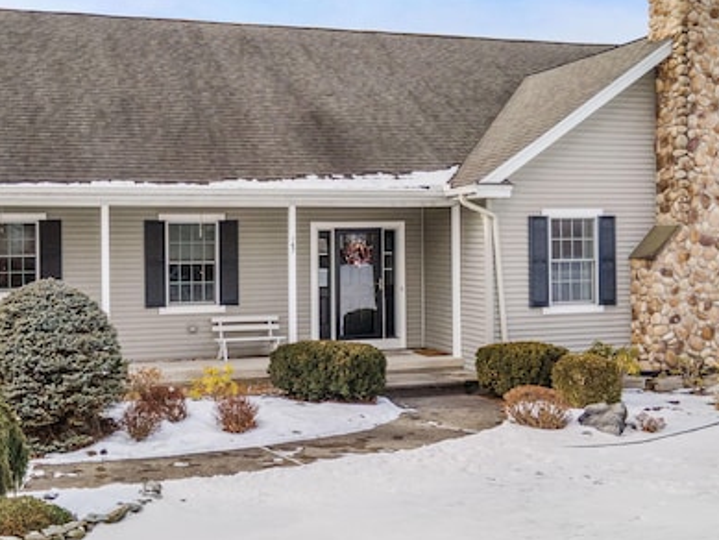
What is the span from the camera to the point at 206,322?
14106 millimetres

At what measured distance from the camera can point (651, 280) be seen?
14.1 metres

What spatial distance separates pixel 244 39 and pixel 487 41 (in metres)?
5.40

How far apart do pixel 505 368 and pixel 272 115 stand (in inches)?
240

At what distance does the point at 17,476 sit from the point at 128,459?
7.39 feet

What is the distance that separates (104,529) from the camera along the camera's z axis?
637 centimetres

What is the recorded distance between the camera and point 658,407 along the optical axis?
11754 millimetres

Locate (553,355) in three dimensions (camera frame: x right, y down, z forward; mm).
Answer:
(2607, 1165, 12431)

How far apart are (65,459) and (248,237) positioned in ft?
20.5

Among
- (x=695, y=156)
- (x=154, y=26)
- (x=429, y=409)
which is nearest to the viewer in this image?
(x=429, y=409)

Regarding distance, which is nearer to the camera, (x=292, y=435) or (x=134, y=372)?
(x=292, y=435)

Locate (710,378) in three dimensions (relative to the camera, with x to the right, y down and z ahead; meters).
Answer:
(5.17, 1.60, 13.79)

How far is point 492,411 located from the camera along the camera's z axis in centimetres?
1174

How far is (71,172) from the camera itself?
505 inches

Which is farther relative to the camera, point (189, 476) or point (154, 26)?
point (154, 26)

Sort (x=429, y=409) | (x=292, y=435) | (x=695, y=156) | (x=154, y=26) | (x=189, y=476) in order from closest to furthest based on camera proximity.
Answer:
(x=189, y=476), (x=292, y=435), (x=429, y=409), (x=695, y=156), (x=154, y=26)

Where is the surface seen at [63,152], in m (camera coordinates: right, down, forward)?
(-4.43, -1.76, 13.26)

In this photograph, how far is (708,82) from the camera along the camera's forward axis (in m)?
14.1

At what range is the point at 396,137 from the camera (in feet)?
51.4

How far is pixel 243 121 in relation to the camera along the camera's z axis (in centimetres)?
1515

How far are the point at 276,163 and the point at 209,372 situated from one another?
439 cm

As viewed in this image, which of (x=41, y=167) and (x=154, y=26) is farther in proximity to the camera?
(x=154, y=26)

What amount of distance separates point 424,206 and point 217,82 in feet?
15.3
